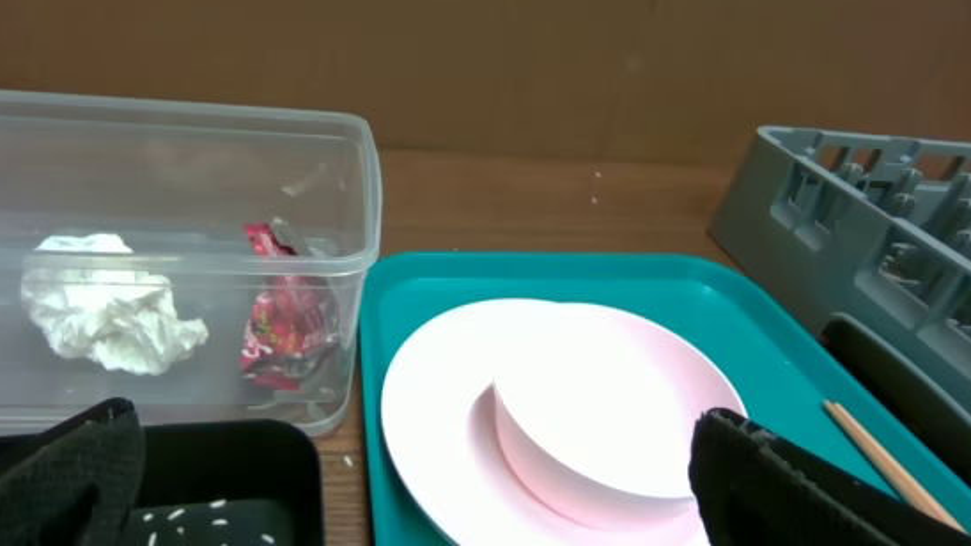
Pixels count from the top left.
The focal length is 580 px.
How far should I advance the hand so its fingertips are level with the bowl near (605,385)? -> 17.7 cm
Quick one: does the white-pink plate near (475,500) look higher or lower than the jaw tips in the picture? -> lower
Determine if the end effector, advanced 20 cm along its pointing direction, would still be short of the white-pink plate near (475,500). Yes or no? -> no
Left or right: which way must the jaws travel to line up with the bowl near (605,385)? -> right
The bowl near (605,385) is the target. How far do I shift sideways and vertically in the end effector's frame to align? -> 10.3 cm to the right, 14.6 cm down
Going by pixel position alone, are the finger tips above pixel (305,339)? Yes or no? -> no
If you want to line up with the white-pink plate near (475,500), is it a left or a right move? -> right
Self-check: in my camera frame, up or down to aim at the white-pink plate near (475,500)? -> down
